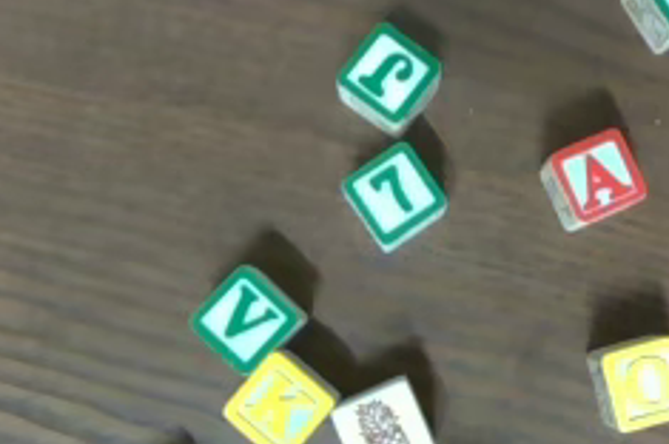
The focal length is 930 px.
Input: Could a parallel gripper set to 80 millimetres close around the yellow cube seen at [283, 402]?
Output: yes
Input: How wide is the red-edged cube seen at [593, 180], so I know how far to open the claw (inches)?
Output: about 1.4 inches
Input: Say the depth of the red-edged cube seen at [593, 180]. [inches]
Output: about 13.9 inches
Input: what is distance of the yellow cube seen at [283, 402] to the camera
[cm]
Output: about 33.7 centimetres
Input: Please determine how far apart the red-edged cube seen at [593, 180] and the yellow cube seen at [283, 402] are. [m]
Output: about 0.142 metres
